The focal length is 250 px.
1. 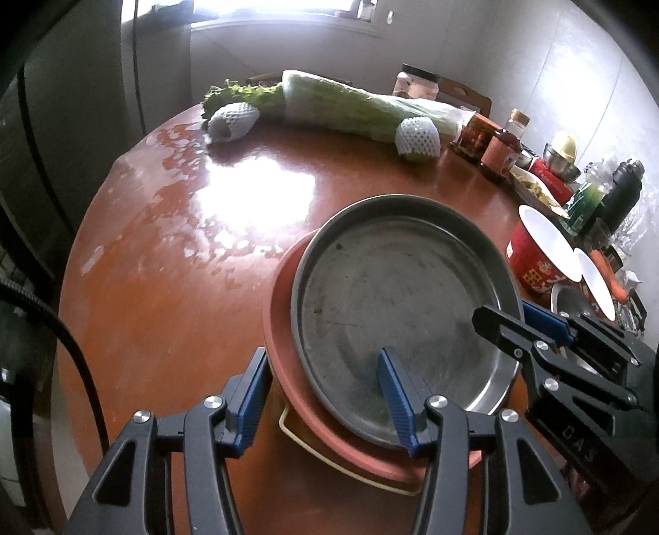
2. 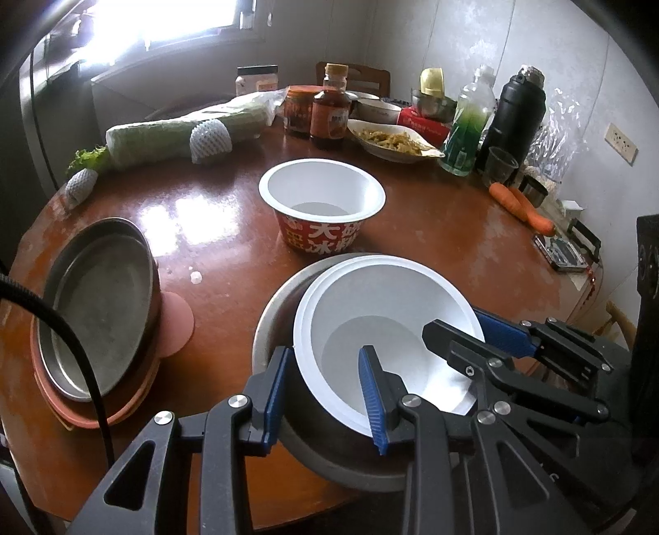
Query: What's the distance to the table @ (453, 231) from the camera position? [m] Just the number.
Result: 0.284
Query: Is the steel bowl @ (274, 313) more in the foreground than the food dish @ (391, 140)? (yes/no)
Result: Yes.
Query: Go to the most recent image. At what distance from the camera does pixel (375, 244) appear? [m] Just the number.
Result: 0.247
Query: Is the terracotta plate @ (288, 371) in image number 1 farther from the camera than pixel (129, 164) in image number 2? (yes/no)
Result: No.
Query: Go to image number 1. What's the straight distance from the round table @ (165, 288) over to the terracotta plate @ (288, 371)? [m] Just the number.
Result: 0.113
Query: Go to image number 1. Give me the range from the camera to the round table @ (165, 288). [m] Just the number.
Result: 0.150
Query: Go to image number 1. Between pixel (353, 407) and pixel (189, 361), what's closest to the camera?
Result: pixel (353, 407)
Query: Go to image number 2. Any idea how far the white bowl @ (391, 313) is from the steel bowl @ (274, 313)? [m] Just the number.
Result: 0.082
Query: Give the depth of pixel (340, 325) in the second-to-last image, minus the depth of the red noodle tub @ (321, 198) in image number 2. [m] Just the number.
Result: -0.134
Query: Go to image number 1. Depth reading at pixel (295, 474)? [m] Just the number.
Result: 0.105
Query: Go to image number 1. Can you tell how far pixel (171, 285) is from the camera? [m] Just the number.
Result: 0.152
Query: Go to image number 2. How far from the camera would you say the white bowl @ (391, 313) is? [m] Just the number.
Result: 0.172
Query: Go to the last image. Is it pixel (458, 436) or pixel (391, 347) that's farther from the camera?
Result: pixel (391, 347)
